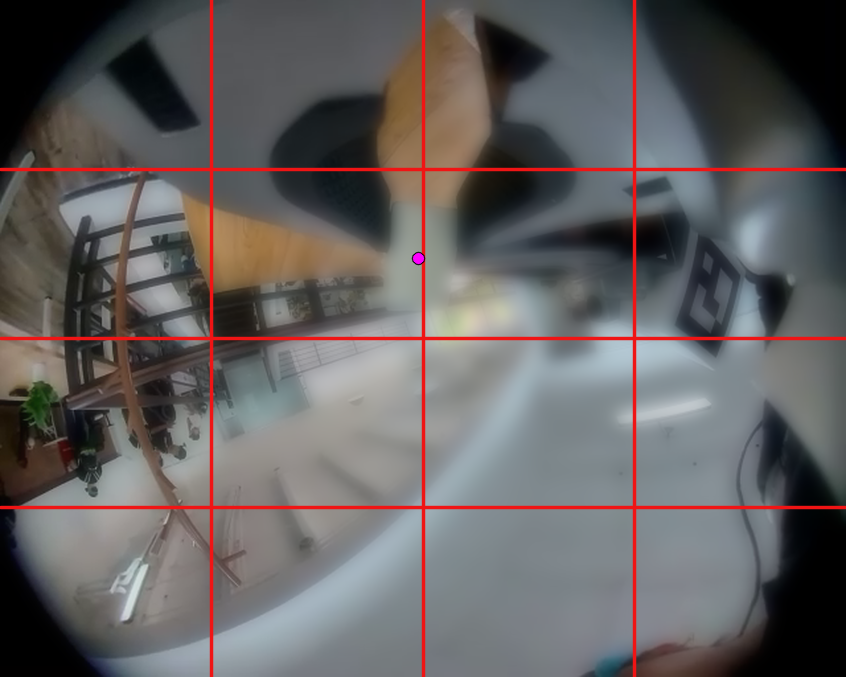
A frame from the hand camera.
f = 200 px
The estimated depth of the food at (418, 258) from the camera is 10.0 cm.
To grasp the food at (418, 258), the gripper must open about 3.6 cm.
